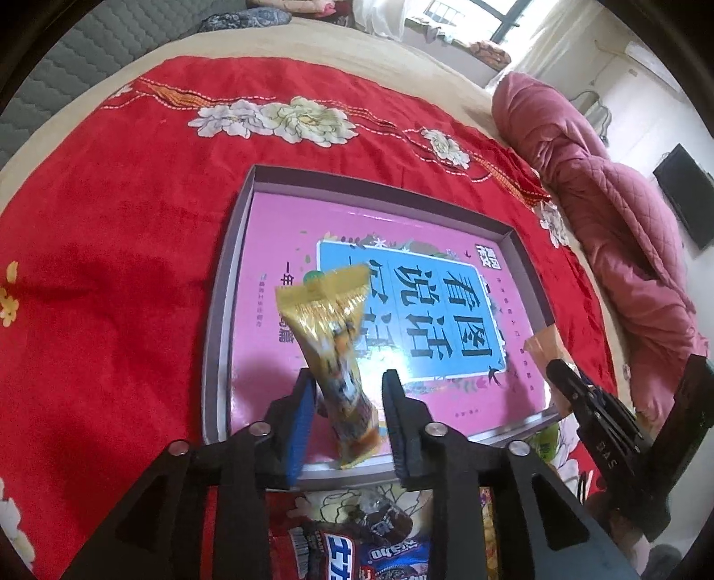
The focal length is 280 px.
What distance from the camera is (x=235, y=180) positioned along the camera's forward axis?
0.208 meters

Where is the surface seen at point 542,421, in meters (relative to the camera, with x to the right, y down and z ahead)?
(0.161, 0.098, 0.176)

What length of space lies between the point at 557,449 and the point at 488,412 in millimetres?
117

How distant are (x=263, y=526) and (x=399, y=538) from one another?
0.125m

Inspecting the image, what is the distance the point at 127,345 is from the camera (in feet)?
0.418

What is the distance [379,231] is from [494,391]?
0.171m

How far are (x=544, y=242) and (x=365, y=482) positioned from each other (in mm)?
443

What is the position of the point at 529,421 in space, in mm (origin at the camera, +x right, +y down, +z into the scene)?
(156, 101, 189)

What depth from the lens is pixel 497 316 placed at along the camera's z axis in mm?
242

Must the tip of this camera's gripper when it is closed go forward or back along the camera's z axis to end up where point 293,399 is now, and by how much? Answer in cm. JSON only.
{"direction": "back", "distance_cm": 3.7}

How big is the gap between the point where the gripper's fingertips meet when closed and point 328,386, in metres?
0.029

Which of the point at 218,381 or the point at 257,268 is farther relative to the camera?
the point at 257,268

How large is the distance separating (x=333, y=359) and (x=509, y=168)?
50.2 centimetres

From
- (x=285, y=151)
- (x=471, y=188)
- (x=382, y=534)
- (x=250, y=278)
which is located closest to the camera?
(x=382, y=534)

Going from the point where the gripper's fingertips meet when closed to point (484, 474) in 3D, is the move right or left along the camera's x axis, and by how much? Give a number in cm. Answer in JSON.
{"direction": "right", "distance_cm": 3.7}

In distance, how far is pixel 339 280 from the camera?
105 millimetres

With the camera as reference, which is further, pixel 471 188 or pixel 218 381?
pixel 471 188

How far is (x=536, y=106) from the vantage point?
442 mm

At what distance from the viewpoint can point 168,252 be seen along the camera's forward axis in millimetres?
153

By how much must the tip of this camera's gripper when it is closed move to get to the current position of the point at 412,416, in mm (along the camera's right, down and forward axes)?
(21, 3, -44)

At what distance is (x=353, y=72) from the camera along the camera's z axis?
446mm

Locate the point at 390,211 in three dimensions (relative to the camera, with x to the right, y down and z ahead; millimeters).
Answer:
(38, -90, 254)

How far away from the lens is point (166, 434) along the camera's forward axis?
115 millimetres

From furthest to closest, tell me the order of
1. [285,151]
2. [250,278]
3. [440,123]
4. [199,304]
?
[440,123], [285,151], [250,278], [199,304]

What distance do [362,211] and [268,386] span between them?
173 millimetres

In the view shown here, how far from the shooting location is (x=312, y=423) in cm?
14.8
